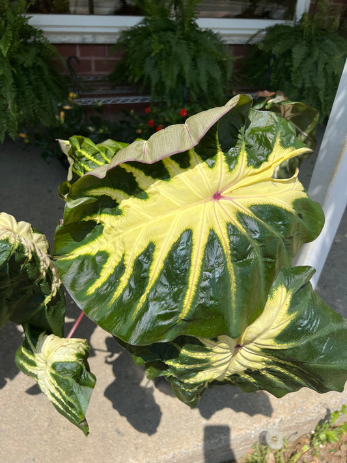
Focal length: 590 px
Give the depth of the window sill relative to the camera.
4.27 m
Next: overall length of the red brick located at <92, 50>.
0.19 m
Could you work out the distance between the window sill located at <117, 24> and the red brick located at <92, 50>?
0.26 m
